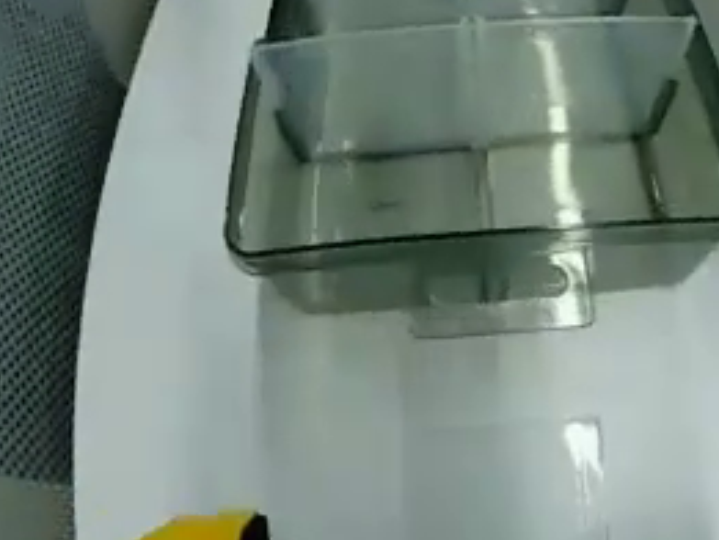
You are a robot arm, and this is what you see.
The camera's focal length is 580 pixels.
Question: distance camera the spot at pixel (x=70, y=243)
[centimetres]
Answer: 23.7 cm.

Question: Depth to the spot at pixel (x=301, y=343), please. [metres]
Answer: About 0.164 m.

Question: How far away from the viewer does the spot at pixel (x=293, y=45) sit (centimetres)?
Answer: That's 13.6 cm.

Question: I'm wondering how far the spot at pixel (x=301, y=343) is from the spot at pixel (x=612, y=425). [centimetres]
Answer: About 8.8 cm.

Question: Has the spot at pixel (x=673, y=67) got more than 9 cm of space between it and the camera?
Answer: yes

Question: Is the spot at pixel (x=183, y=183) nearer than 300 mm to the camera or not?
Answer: yes

